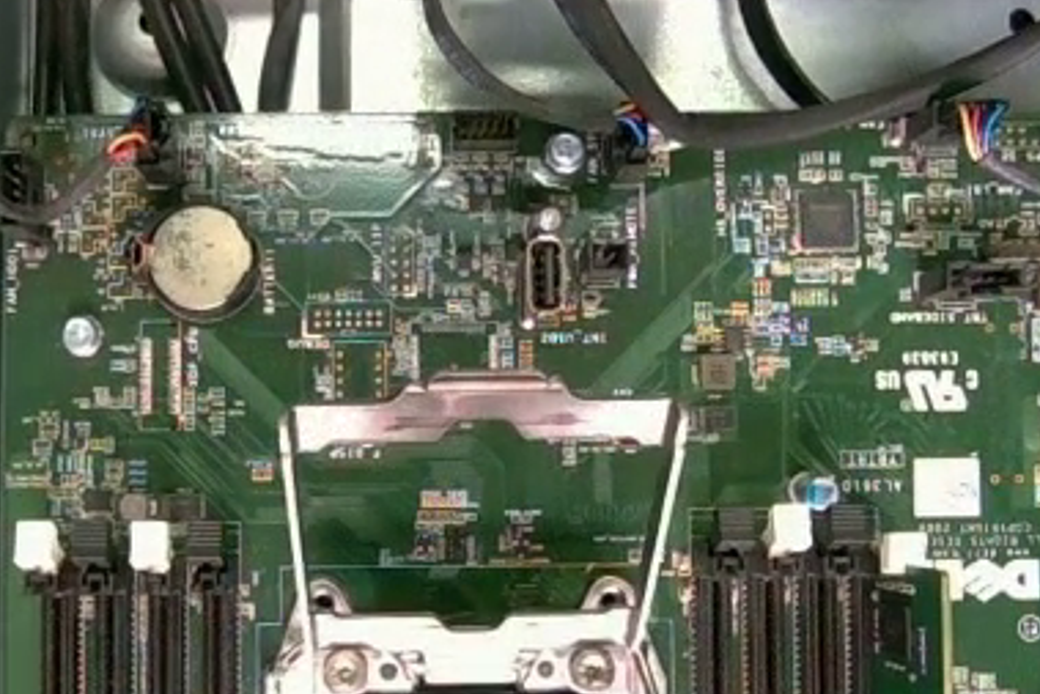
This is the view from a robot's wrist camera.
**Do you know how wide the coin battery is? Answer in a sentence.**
The estimated width of the coin battery is 0.023 meters.

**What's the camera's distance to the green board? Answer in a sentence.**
The picture puts the green board at a depth of 0.212 meters.

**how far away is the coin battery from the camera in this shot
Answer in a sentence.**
The estimated depth of the coin battery from the camera is 0.207 meters.

